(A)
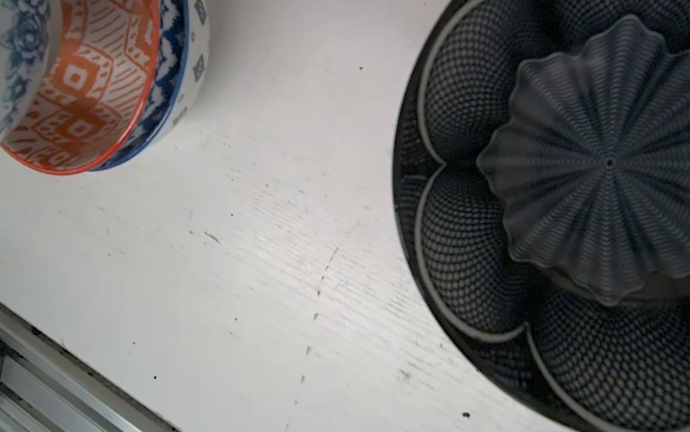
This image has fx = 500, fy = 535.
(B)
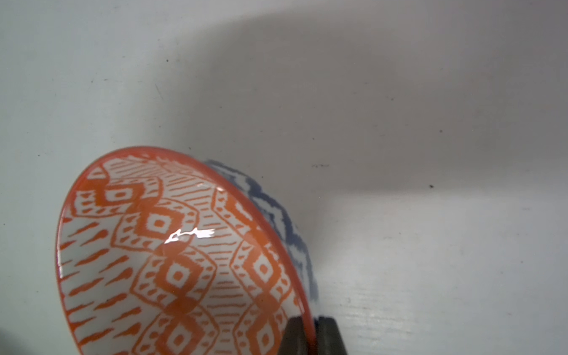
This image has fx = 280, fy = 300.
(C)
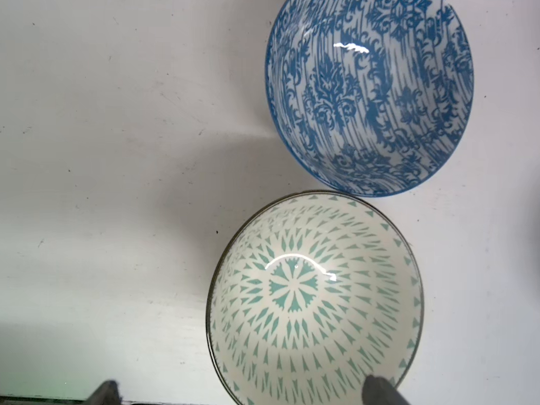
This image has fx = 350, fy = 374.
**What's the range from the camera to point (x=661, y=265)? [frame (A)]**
Seen from the camera, point (x=661, y=265) lies at a depth of 0.148 m.

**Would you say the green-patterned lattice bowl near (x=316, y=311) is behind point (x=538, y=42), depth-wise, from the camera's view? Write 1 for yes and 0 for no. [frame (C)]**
0

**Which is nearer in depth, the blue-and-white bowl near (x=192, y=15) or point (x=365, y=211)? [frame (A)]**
Of the two, the blue-and-white bowl near (x=192, y=15) and point (x=365, y=211), the one nearest the camera is the blue-and-white bowl near (x=192, y=15).

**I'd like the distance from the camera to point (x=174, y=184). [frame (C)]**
The picture puts point (x=174, y=184) at a depth of 0.218 m.

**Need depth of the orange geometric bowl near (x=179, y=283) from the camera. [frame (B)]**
The distance from the camera to the orange geometric bowl near (x=179, y=283) is 0.145 m.

